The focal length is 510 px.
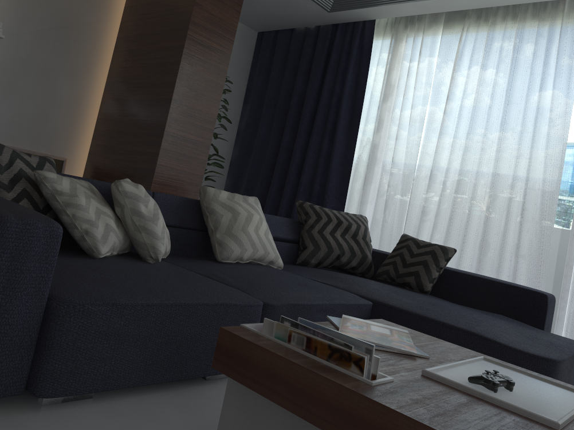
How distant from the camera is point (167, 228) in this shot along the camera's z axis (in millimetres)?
2429

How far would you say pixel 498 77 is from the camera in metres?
3.86

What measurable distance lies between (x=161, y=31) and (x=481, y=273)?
3.09m

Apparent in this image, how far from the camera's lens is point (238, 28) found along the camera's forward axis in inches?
211

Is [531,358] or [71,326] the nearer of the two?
[71,326]

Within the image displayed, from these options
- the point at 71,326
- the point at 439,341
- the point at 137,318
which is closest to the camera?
the point at 71,326

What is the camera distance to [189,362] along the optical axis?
174 cm

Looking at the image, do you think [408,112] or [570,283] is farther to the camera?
[408,112]

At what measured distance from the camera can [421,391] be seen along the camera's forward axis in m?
1.11

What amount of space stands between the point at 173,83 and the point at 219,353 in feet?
9.38

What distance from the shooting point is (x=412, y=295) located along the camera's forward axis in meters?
2.85

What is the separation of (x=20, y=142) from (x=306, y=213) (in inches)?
95.4

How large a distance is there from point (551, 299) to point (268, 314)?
6.01ft

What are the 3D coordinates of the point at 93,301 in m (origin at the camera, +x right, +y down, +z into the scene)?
(-0.55, 0.24, 1.46)

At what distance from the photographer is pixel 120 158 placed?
4.03 m

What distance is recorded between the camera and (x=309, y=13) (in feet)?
15.5

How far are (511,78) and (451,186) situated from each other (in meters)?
0.94

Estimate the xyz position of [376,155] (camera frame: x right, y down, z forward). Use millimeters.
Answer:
(802, -533, 4492)

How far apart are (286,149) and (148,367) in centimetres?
367

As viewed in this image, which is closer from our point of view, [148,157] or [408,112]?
[148,157]

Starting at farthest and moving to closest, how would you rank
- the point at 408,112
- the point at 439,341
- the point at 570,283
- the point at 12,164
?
the point at 408,112 > the point at 570,283 > the point at 12,164 > the point at 439,341

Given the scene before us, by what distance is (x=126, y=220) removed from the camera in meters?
2.15

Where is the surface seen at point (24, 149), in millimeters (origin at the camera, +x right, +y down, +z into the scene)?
(-2136, -531, 4090)
